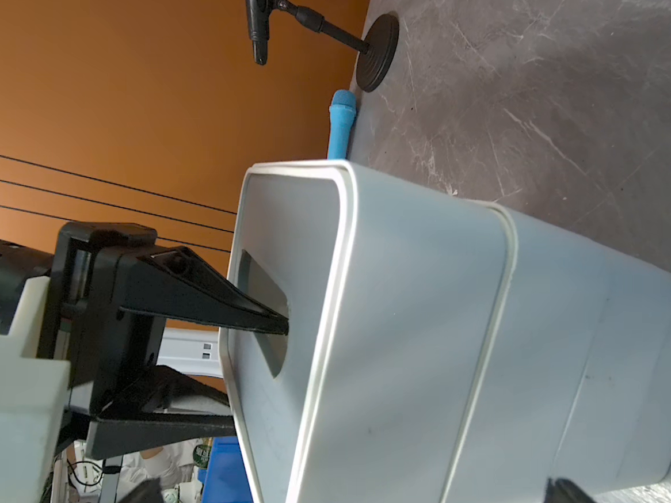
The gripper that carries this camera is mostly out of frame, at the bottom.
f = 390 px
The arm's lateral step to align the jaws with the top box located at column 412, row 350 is 0.7 in to the right.
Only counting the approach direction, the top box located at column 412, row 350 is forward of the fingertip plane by 1.5 in.
